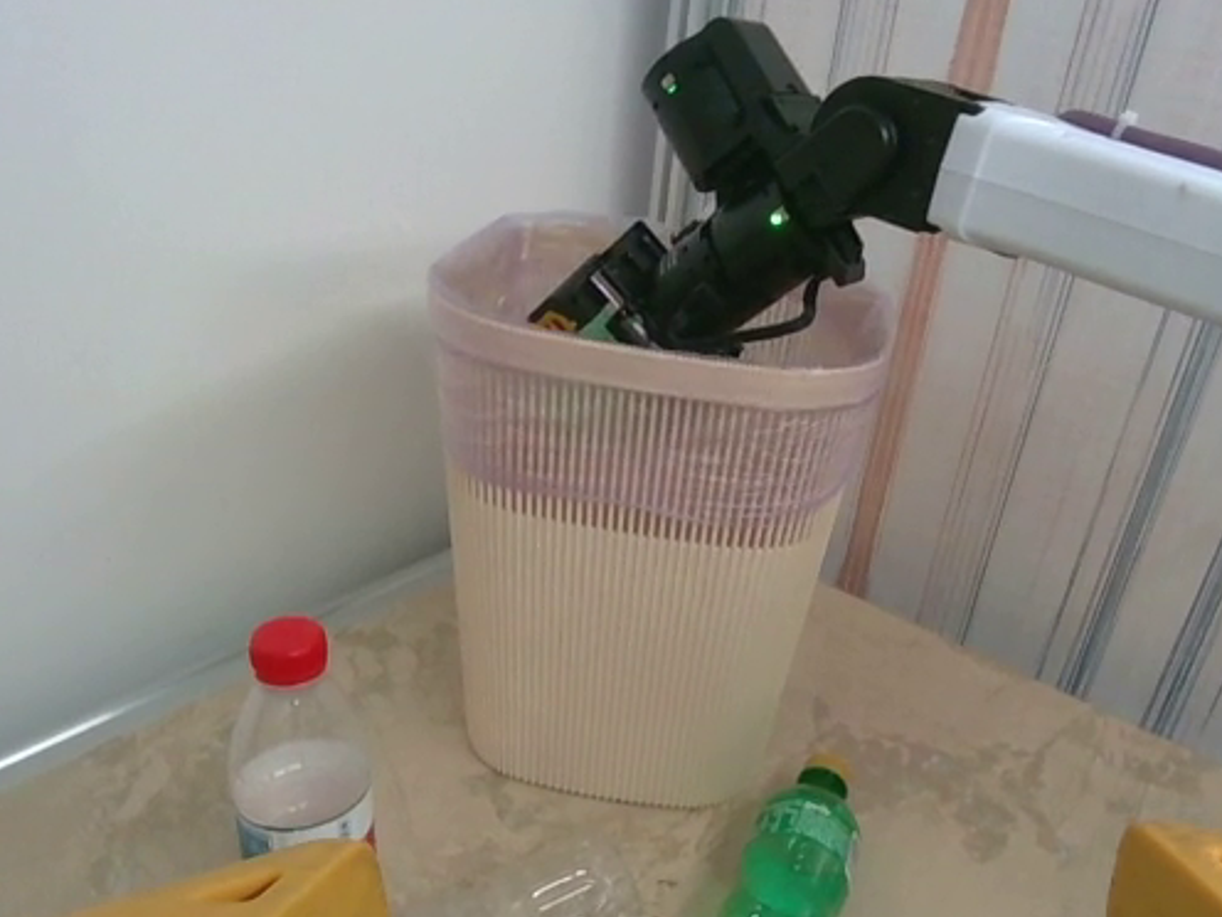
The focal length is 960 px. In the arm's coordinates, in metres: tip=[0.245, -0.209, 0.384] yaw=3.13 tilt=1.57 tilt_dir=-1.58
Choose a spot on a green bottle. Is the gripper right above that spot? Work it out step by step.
Green bottle: at (792, 868)
Going straight down, the gripper lands: below the picture
Offset right in the picture ≈ 0.067 m
Offset up in the picture ≈ 0.304 m
Picture right, in the arm's axes = (cos(yaw), sin(yaw)) = (cos(3.13), sin(3.13)) = (-1.000, 0.012)
Picture up, in the arm's axes = (-sin(yaw), cos(yaw)) = (-0.012, -1.000)
Move = offset right × picture right + offset up × picture up = 0.067 × (-1.000, 0.012) + 0.304 × (-0.012, -1.000) = (-0.071, -0.303) m
New position = tip + move = (0.245, -0.209) + (-0.071, -0.303) = (0.174, -0.512) m
Distance to move = √((-0.071)² + (-0.303)²) = 0.311 m
Lined up (within 0.02 m)? 0.311 ≥ 0.02, so no
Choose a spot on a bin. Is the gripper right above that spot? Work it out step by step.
Bin: at (631, 605)
Going straight down, the gripper lands: below the picture
Offset right in the picture ≈ -0.032 m
Offset up in the picture ≈ 0.386 m
Picture right, in the arm's axes = (cos(yaw), sin(yaw)) = (cos(3.13), sin(3.13)) = (-1.000, 0.012)
Picture up, in the arm's axes = (-sin(yaw), cos(yaw)) = (-0.012, -1.000)
Move = offset right × picture right + offset up × picture up = -0.032 × (-1.000, 0.012) + 0.386 × (-0.012, -1.000) = (0.027, -0.386) m
New position = tip + move = (0.245, -0.209) + (0.027, -0.386) = (0.272, -0.595) m
Distance to move = √(0.027² + (-0.386)²) = 0.387 m
Lined up (within 0.02 m)? 0.387 ≥ 0.02, so no
